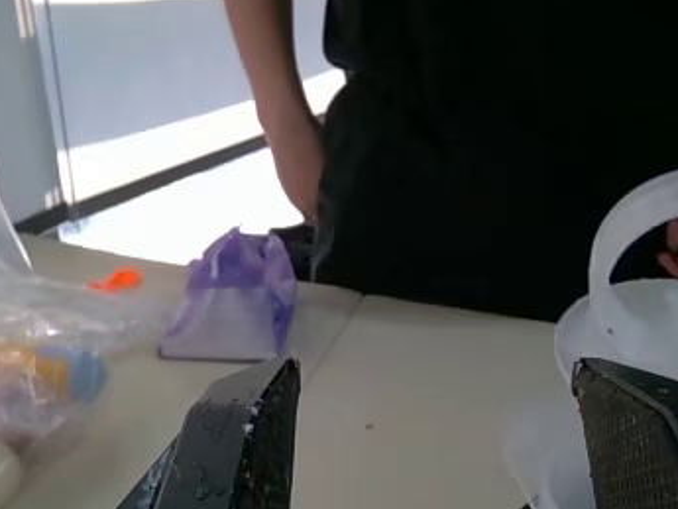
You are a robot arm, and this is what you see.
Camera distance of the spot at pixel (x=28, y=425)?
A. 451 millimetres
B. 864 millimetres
A
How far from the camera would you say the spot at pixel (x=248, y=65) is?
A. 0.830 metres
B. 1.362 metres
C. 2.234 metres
A
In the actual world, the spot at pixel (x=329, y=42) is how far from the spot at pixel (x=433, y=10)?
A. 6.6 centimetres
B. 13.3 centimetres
B
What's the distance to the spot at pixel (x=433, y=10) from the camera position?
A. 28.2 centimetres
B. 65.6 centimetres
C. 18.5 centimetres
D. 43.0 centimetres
B
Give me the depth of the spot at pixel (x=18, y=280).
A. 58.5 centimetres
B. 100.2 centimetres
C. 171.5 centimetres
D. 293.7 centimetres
A
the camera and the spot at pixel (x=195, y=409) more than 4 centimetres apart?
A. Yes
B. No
A
